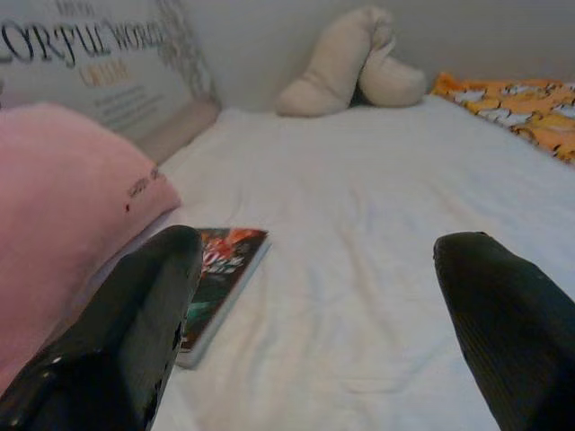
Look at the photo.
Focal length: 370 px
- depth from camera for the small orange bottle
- I can't answer that: there isn't a small orange bottle in the photo.
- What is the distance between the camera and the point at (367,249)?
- 45.5 cm
